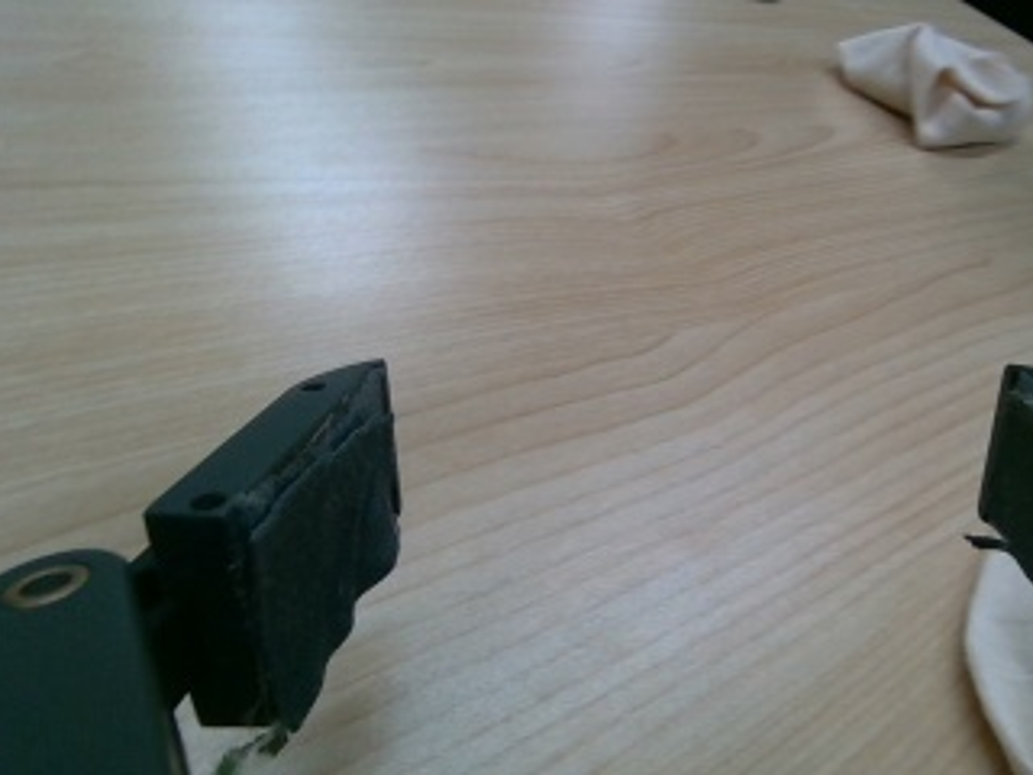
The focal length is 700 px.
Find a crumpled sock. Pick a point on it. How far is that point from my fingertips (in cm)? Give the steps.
Where the fingertips would meet: at (683, 427), depth ≈ 11.2 cm
Crumpled sock: at (937, 82), depth ≈ 31.9 cm
Forward = object depth − fingertip depth = 31.9 − 11.2 = 20.7 cm
Right of the fingertips ≈ 13.7 cm
Down from the fingertips ≈ -14.6 cm
Straight-line distance = √(forward² + right² + down²) = √(20.7² + 13.7² + (-14.6)²) = 28.8 cm
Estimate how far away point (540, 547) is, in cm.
13.2
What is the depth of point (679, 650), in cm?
12.5
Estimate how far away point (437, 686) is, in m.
0.11
